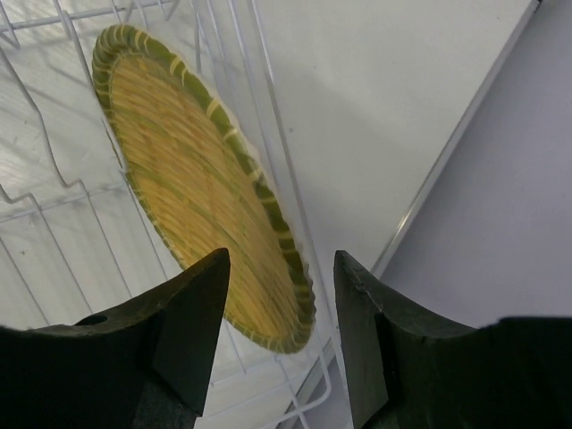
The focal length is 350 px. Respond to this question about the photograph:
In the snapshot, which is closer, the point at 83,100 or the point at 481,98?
the point at 83,100

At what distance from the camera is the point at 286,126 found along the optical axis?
29.1 centimetres

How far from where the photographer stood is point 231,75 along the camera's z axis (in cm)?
26.9

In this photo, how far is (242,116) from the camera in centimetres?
27.9

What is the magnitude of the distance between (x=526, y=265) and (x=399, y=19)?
227 mm

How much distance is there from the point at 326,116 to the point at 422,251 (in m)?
0.174

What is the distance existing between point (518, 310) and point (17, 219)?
0.376 metres

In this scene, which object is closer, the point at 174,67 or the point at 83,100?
the point at 174,67

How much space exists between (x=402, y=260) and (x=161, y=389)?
32.5 centimetres

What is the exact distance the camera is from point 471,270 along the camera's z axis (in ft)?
1.018

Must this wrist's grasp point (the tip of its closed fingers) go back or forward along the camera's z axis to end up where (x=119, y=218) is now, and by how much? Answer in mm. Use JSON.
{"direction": "forward", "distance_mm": 121}

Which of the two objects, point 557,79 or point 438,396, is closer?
point 438,396

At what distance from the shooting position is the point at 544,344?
32 millimetres

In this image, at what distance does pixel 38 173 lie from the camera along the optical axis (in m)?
0.247

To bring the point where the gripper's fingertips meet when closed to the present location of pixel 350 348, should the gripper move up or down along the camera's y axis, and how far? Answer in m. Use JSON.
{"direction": "down", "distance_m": 0.020}

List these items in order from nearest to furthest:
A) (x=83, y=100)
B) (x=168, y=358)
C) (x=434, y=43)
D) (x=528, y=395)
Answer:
(x=528, y=395) < (x=168, y=358) < (x=83, y=100) < (x=434, y=43)

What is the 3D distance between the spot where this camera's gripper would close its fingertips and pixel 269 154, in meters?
0.159

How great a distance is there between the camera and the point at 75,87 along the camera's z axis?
0.241 metres

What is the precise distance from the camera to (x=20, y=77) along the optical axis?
0.231m

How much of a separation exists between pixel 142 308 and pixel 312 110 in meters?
0.243

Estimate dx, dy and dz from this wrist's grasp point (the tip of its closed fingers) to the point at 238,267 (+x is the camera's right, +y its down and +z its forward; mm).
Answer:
(-24, 11, 41)

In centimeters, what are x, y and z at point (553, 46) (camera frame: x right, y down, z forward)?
(25.1, -16.0, 33.5)

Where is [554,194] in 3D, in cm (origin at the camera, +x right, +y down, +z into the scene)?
(20.8, -1.5, 27.7)

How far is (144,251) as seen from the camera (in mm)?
282

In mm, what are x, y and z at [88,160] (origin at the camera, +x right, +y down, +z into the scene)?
(-150, -38, 254)

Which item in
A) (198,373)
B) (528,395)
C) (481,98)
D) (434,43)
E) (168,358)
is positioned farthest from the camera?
(481,98)

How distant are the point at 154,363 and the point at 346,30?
289 mm
